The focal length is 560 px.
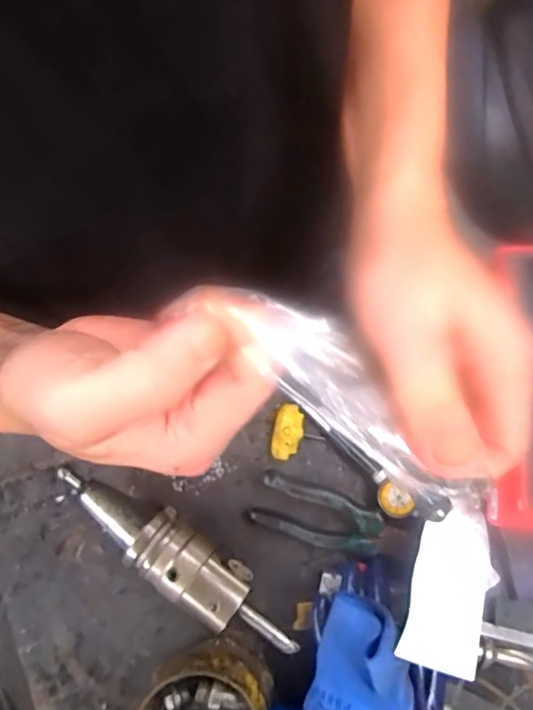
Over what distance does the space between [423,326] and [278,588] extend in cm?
42.1

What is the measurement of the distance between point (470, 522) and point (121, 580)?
34.2 cm

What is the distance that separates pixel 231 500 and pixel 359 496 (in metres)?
0.129

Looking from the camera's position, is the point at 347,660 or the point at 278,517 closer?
the point at 347,660

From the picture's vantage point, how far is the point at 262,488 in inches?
22.77

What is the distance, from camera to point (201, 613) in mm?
521

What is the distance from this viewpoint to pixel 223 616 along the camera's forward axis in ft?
1.682

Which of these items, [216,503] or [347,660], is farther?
[216,503]

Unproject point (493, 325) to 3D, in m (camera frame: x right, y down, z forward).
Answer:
(0.093, -0.012, 0.216)

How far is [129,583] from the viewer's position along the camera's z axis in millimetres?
578

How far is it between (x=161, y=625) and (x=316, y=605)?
0.153 metres

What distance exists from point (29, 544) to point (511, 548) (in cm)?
47.4

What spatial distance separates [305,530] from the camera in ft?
1.801

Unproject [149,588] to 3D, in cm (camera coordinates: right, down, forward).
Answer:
(-10.7, 22.8, 57.6)

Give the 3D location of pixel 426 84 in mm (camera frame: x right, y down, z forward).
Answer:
(82, -136, 272)

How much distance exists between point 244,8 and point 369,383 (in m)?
0.152

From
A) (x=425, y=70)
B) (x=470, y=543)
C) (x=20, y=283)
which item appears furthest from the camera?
(x=470, y=543)

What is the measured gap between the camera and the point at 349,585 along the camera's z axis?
0.510m

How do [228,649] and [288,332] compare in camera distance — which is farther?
[228,649]

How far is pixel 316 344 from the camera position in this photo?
0.225 meters

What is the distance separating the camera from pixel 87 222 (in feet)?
0.958

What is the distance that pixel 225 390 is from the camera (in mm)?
221

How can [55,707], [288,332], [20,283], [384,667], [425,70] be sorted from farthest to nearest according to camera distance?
[55,707] > [384,667] > [20,283] > [425,70] > [288,332]
